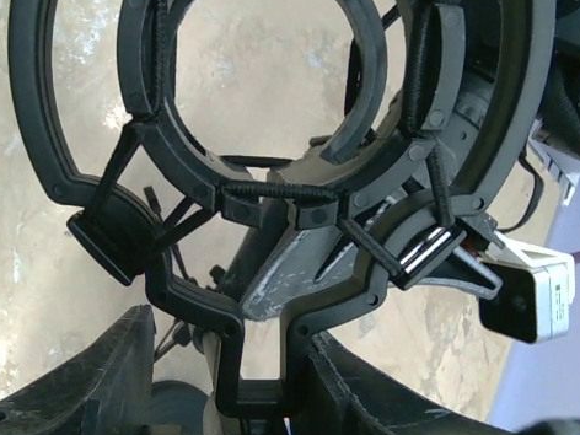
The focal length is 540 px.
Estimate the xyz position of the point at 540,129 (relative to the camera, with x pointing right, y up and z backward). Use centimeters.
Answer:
(12.5, 4.4, -28.9)

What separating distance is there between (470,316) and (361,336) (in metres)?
0.183

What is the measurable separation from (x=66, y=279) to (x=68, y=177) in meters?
0.322

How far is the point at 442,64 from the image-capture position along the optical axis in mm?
112

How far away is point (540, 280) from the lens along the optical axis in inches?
11.26

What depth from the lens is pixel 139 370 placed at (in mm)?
108

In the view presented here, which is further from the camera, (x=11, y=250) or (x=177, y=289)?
(x=11, y=250)

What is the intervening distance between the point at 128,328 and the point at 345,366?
0.048 metres

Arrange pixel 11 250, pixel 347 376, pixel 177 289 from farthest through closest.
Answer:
pixel 11 250
pixel 177 289
pixel 347 376

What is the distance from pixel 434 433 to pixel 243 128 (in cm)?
45.9

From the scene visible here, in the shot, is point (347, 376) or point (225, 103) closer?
point (347, 376)

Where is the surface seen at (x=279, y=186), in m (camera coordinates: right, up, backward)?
(-0.003, 0.007, -0.118)

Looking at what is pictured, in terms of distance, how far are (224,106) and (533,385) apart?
54.0 cm

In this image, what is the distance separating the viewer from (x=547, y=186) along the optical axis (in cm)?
82.6

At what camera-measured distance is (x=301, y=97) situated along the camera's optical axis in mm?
550

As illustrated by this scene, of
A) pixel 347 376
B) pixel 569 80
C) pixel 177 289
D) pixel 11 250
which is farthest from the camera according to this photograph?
pixel 11 250

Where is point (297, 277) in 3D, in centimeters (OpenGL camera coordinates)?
(0.3, -2.7, -24.3)

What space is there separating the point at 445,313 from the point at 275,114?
1.054 feet

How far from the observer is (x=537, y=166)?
0.810m

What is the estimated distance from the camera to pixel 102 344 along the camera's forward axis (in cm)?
10.4

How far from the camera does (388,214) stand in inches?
4.73

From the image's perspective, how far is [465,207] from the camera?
11.8 centimetres

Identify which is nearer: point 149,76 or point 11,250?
point 149,76
